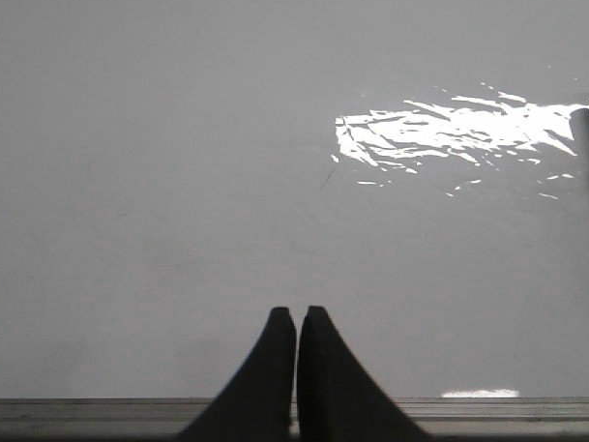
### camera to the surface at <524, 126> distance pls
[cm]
The surface at <524, 126> has a depth from the camera of 30.1 centimeters.

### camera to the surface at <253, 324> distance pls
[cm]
The surface at <253, 324> has a depth from the camera of 27.1 centimeters.

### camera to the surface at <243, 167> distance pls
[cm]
The surface at <243, 167> has a depth from the camera of 29.8 centimeters.

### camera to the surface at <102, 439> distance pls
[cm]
The surface at <102, 439> has a depth from the camera of 24.3 centimeters.

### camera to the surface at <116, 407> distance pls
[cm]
The surface at <116, 407> has a depth from the camera of 25.2 centimeters.

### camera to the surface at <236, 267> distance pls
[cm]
The surface at <236, 267> has a depth from the camera of 28.0 centimeters.

